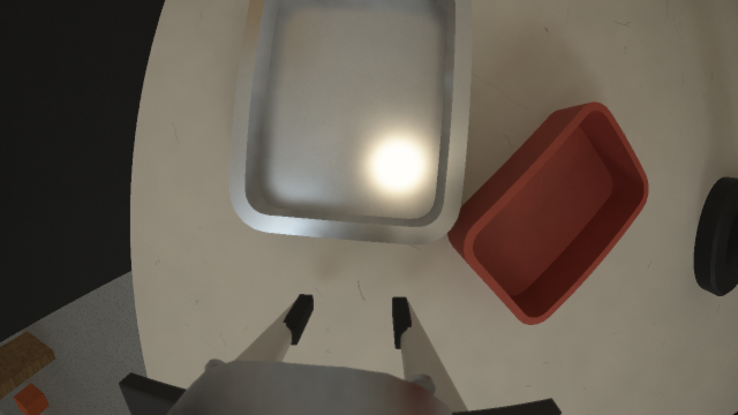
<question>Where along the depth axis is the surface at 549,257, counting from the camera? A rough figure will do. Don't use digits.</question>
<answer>fourteen centimetres</answer>
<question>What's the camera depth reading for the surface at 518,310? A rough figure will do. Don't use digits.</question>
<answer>twelve centimetres</answer>
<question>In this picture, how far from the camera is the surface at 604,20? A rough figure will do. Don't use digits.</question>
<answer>twelve centimetres</answer>
